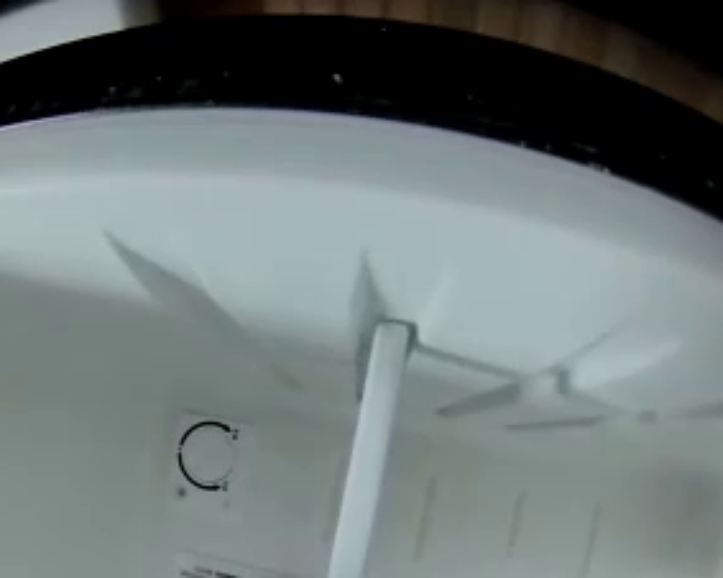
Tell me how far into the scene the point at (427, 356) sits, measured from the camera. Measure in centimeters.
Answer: 10.3cm
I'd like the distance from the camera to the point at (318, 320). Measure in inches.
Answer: 3.8in
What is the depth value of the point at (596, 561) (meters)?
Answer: 0.193m
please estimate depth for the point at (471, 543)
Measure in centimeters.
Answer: 20.3cm
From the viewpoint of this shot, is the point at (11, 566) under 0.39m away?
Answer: yes
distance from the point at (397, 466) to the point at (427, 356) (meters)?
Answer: 0.147m
